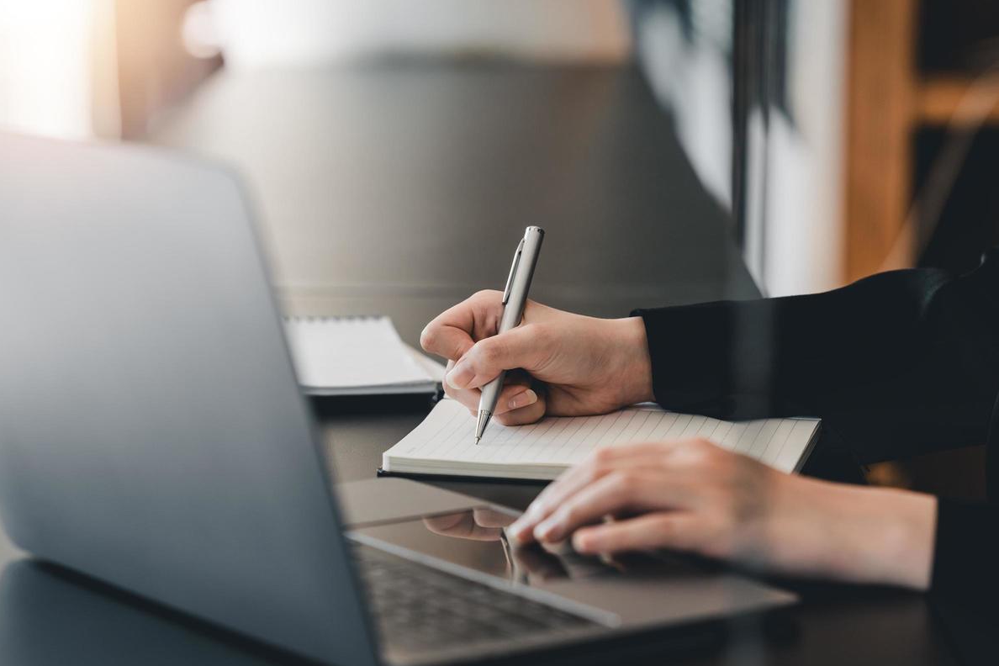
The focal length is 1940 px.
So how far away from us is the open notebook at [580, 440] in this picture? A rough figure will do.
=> Around 90 cm
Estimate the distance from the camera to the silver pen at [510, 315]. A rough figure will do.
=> Around 96 cm
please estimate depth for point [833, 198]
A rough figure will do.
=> Around 62 cm
